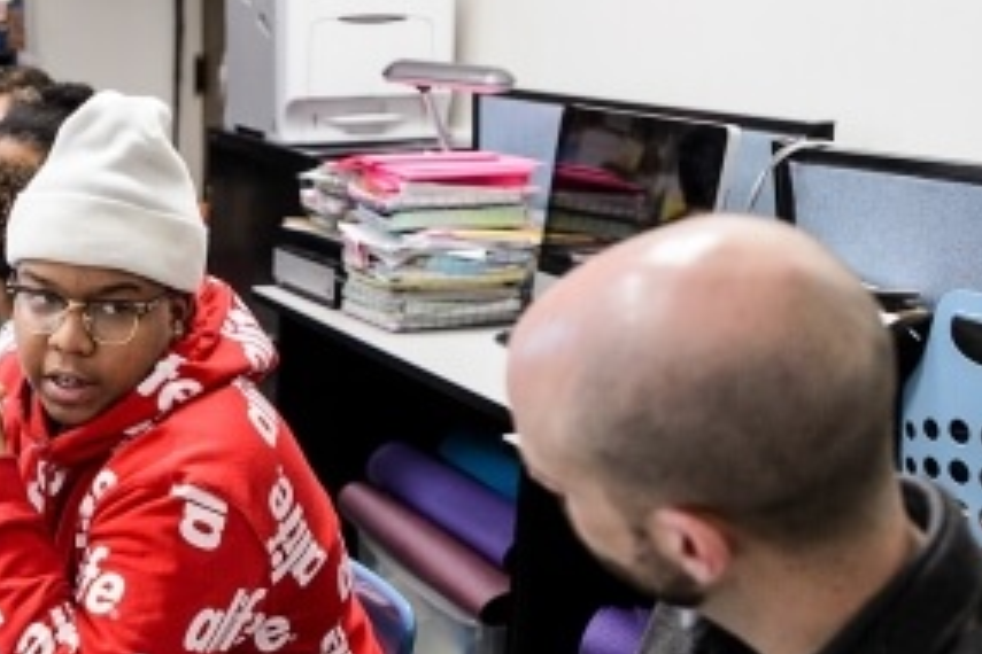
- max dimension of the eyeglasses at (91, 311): 0.16 metres
